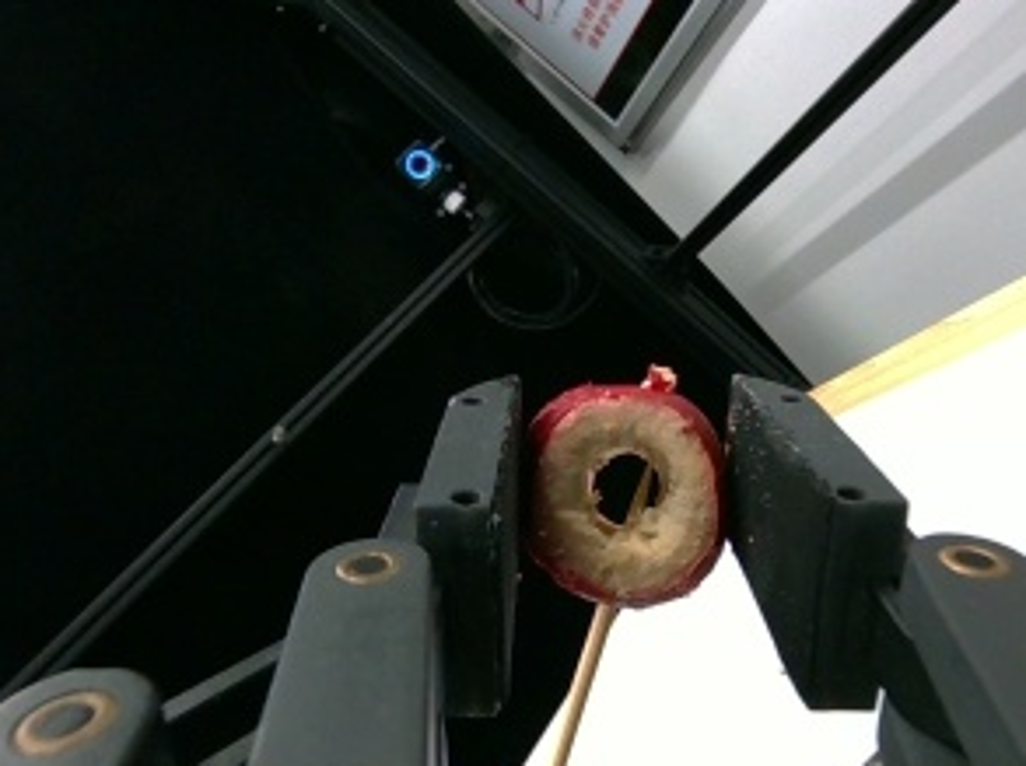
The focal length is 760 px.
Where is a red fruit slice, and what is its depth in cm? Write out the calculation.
Position in the image: (586, 547)
Endpoints: (626, 386), (626, 606)
Apparent span = 606 − 386 = 220 px
True span ≈ 2.4 cm
Distance from the camera = focal length × true span ÷ apparent span = 760 × 2.4 ÷ 220 = 8.3 cm
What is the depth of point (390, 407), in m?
1.34
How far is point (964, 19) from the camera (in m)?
1.26
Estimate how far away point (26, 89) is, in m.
1.23
